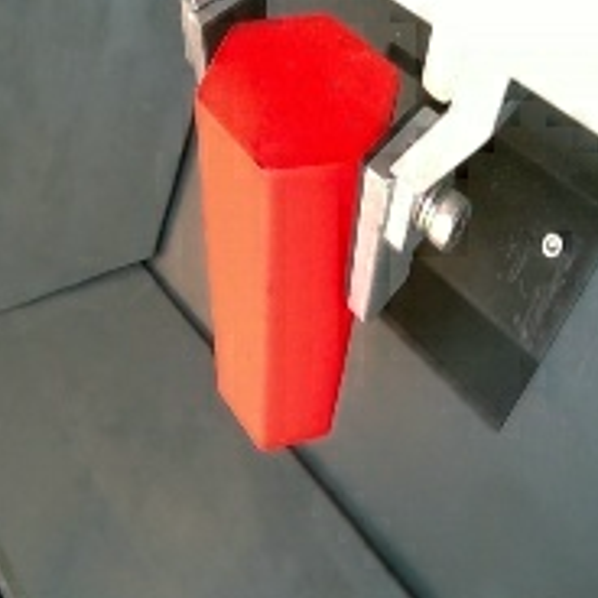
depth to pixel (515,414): 30.6 cm
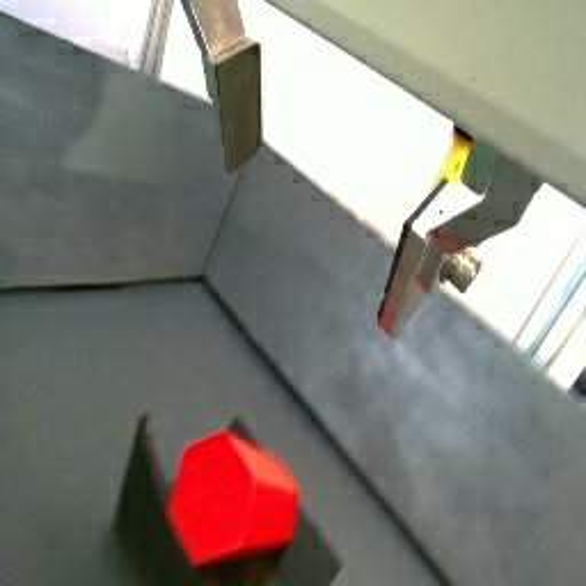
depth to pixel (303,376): 42.6 cm
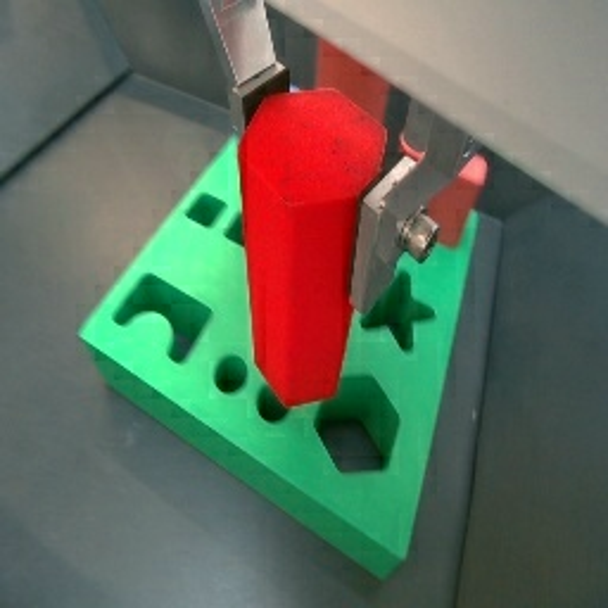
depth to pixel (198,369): 24.0 cm
